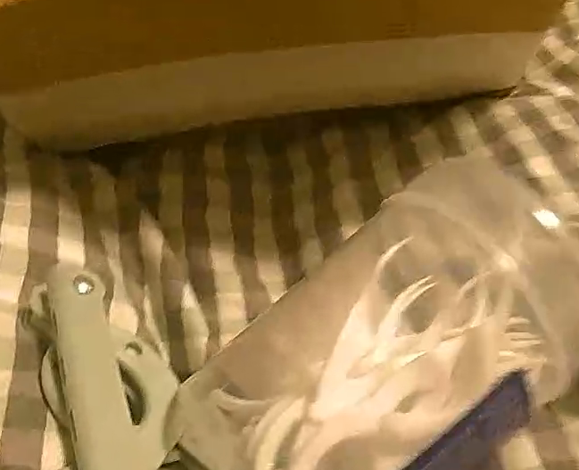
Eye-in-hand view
**Range to pixel [525, 258] (millimeters)? Leave out the unit.**
102

**Estimate depth: pixel [303, 15]. Measure in millimeters. Leave out the unit.**
159

**How far is pixel [541, 445] from where the picture was taken (millimeters)? Leave out the unit.**
115

**For this image, determine the depth of pixel [114, 321]. Measure in millimeters. Leave out the unit.**
145

**Looking at this photo, is pixel [121, 94] or pixel [184, 455] farther from where the picture was taken?**
pixel [121, 94]

